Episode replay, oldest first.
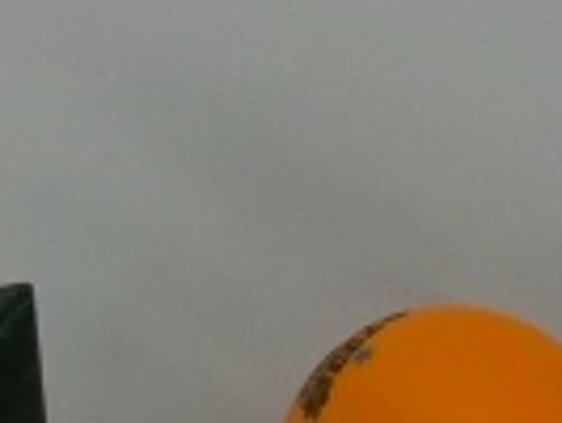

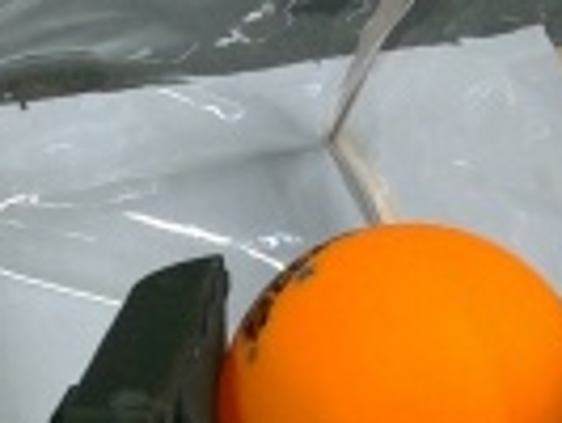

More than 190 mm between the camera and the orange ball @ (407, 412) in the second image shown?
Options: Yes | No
No
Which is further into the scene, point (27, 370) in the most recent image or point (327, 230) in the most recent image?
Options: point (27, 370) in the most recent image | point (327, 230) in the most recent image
point (327, 230) in the most recent image
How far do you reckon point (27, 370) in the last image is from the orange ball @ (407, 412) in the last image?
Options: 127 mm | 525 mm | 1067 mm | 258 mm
258 mm
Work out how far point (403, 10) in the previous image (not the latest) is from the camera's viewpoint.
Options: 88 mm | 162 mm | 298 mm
162 mm
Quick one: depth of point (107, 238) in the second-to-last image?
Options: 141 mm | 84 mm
141 mm
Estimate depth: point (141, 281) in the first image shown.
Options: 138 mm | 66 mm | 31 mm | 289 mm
138 mm
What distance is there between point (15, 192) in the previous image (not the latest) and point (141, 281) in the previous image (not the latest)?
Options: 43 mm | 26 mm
26 mm
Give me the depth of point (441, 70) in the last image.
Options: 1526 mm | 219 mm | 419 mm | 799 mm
419 mm
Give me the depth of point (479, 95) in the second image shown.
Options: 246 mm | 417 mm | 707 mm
417 mm
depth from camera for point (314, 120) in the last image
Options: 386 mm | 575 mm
386 mm
